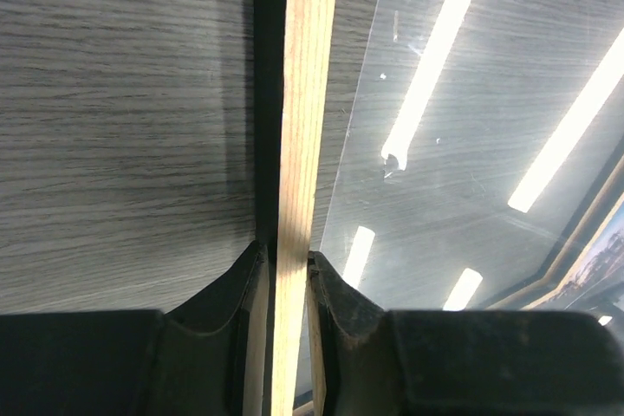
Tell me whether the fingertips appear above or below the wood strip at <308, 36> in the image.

In the image, the fingertips are below the wood strip at <308, 36>.

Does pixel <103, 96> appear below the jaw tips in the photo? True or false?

False.

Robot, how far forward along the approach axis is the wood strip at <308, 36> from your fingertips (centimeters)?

About 2.9 cm along the axis.

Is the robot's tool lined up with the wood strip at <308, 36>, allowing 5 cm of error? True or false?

false

